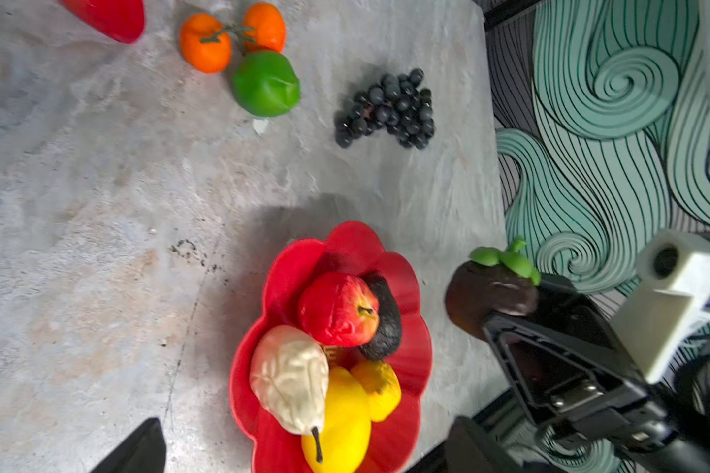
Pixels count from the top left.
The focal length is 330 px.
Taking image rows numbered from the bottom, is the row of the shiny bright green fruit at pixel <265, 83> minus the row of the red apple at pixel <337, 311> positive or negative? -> Positive
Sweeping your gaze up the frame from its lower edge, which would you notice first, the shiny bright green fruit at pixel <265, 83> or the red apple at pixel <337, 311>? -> The red apple
